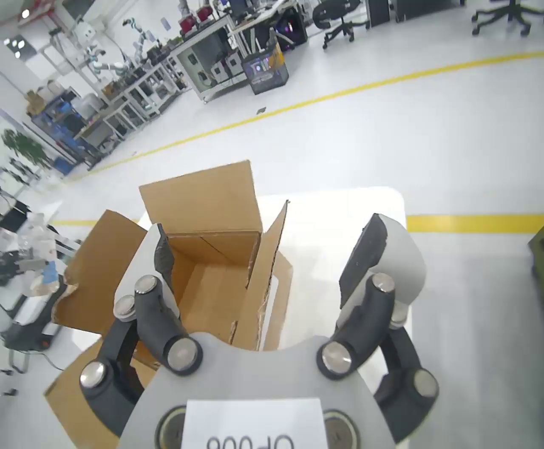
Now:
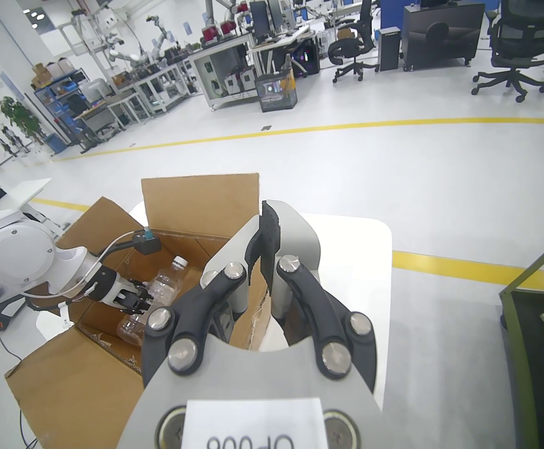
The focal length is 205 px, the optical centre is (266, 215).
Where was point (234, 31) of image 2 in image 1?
[212, 16]
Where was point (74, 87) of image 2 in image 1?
[67, 107]
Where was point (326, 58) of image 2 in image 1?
[312, 24]
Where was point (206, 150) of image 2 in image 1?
[206, 145]
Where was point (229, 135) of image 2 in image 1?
[226, 126]
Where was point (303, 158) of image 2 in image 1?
[304, 135]
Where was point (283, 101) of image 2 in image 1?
[274, 79]
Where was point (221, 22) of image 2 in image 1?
[196, 9]
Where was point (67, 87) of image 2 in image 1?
[61, 109]
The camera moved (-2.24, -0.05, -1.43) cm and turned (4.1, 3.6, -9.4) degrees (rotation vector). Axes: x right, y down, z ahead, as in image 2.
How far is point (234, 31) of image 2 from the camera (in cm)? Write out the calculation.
In image 1: (212, 16)
Lens distortion: too large to triangulate
Depth ≈ 307.6 cm
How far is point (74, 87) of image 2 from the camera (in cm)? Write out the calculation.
In image 1: (67, 107)
Lens distortion: too large to triangulate
Depth ≈ 389.8 cm
